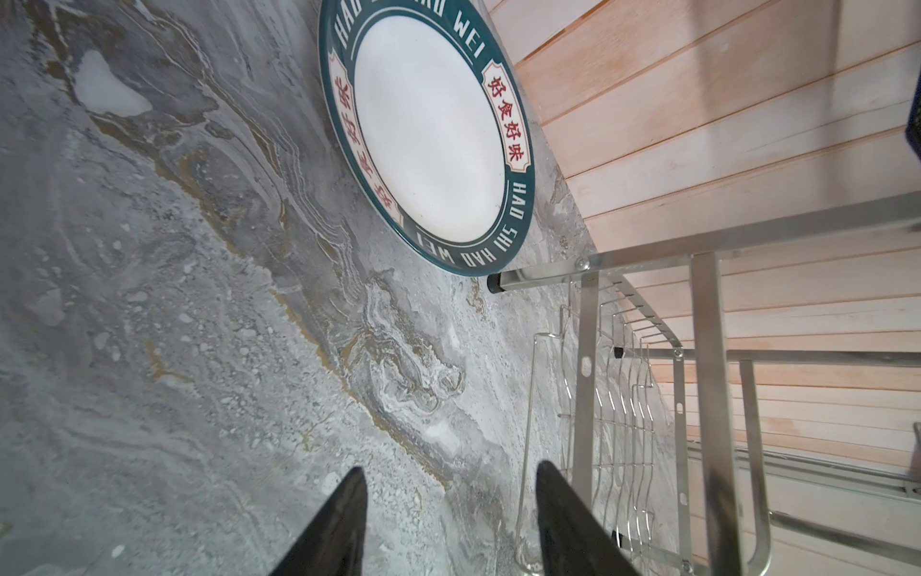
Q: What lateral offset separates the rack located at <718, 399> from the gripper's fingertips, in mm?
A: That's 123 mm right.
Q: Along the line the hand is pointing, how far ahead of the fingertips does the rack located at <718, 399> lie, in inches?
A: Close to 2.0 in.
